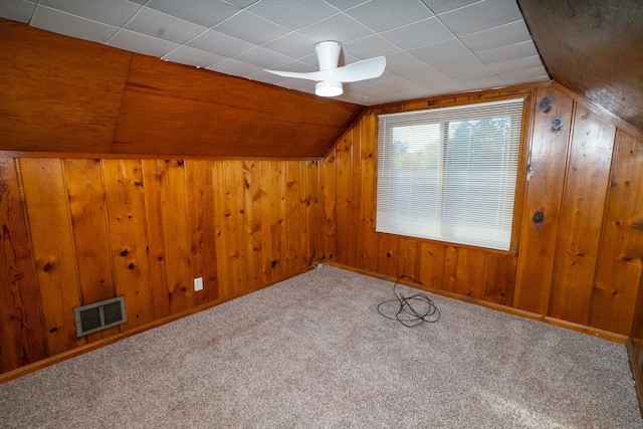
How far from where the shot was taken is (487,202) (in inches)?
110

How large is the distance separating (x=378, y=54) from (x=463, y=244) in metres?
1.96

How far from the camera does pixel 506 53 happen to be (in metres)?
1.87

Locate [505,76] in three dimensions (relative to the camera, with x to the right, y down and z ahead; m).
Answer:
(1.36, -1.02, 2.32)

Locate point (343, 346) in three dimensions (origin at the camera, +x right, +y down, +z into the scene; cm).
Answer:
(16, 95, 227)

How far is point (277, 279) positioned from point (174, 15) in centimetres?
271

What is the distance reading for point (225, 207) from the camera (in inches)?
117

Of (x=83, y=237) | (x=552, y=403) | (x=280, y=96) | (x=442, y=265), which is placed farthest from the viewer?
(x=442, y=265)

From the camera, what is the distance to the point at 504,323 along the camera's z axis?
2594 mm

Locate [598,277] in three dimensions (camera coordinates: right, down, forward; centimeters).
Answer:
(209, 48, 237)

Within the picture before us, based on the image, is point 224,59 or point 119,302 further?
point 119,302

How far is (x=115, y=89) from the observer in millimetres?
1820

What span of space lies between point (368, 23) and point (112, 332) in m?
2.66

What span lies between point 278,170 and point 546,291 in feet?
8.91

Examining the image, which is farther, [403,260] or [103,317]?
[403,260]

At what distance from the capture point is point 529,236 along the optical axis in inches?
104

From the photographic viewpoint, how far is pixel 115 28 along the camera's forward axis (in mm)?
1441

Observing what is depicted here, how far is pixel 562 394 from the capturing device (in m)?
1.79

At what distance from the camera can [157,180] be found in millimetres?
2498

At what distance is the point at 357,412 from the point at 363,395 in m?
0.13

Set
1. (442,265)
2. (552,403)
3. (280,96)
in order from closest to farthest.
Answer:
(552,403)
(280,96)
(442,265)

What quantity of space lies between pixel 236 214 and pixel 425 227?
6.27ft

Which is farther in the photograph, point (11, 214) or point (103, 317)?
point (103, 317)
